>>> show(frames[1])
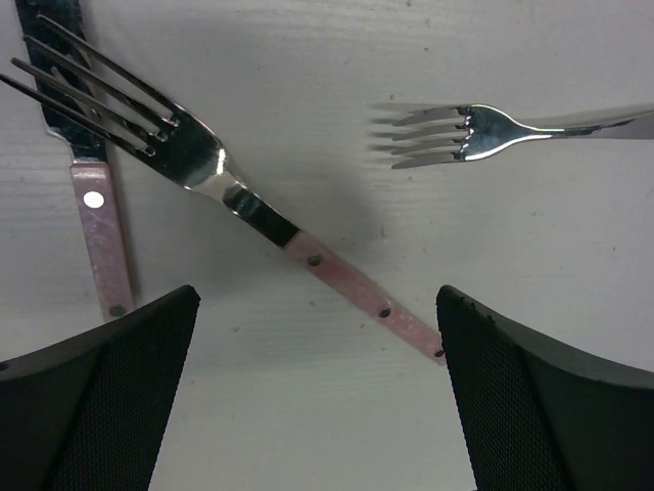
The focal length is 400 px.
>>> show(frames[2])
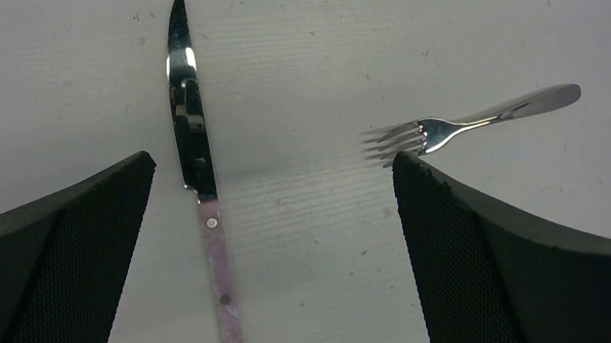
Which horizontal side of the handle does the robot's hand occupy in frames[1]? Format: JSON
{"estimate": "right"}

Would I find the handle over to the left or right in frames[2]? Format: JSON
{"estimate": "right"}

